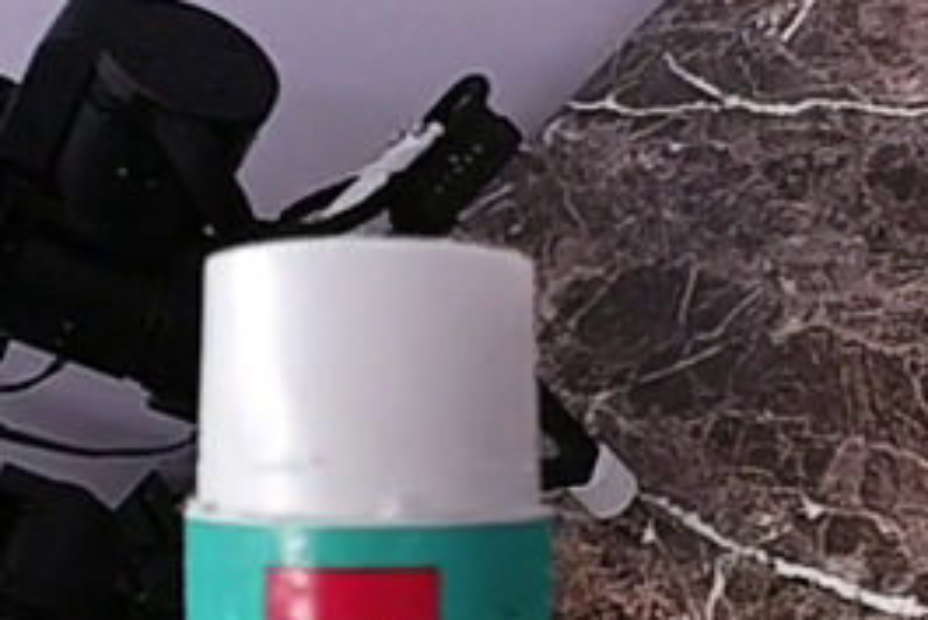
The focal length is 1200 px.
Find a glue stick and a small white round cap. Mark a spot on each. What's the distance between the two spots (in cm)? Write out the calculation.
Glue stick: pixel (372, 576), depth ~ 6.7 cm
Small white round cap: pixel (365, 383), depth ~ 6.8 cm
Offset in the image plane ~ 1.1 cm
Depth offset = 6.8 - 6.7 = 0.1 cm
Total distance = sqrt(offset in the image plane**2 + depth offset**2) = sqrt(1.1**2 + 0.1**2) = 1.1 cm
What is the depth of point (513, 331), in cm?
7.3
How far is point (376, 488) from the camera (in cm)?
6.8
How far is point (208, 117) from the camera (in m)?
0.325
